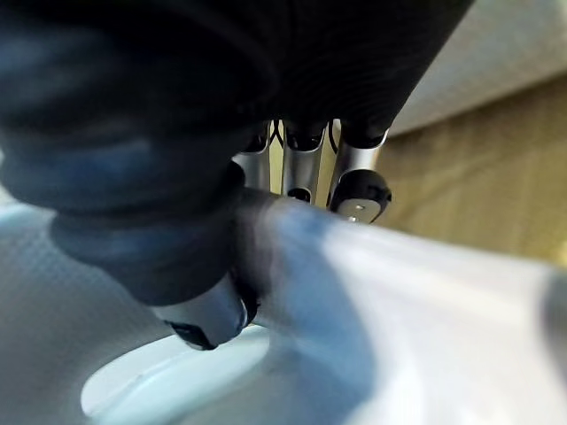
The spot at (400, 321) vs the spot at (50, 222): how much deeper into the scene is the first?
2.1cm.
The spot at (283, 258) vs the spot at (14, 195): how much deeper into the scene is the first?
3.5cm.
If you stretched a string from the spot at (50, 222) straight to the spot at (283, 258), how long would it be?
5.4cm.
